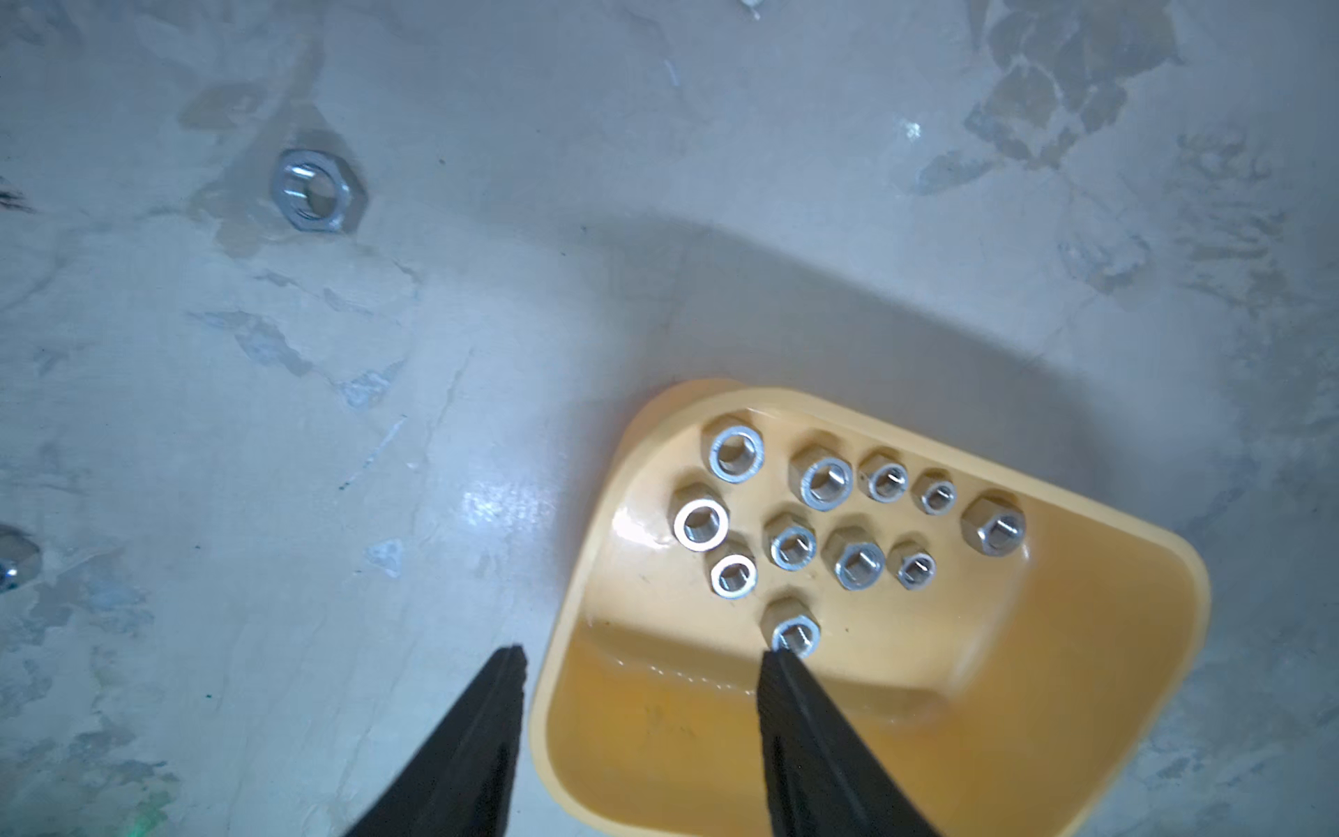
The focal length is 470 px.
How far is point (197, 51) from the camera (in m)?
0.150
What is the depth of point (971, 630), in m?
0.248
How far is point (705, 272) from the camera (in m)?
0.186
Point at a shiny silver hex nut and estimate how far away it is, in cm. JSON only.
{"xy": [992, 521], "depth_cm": 22.0}
